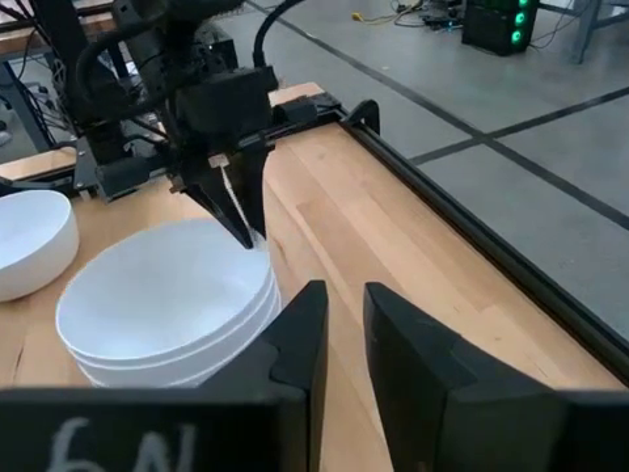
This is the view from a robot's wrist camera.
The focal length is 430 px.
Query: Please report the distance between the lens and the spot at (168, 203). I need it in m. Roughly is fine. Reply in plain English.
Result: Judging by eye, the spot at (168, 203) is 0.6 m from the camera.
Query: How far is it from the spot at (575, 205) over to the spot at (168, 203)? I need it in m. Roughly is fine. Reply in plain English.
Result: The segment joining the spot at (575, 205) and the spot at (168, 203) has a length of 1.8 m.
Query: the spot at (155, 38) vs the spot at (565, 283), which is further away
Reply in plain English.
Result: Of the spot at (155, 38) and the spot at (565, 283), the one farther from the camera is the spot at (565, 283).
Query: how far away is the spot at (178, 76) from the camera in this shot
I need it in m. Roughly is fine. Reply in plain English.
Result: The distance between the lens and the spot at (178, 76) is 0.3 m.
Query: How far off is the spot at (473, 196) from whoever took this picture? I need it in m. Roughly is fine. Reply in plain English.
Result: The spot at (473, 196) is at a depth of 1.9 m.
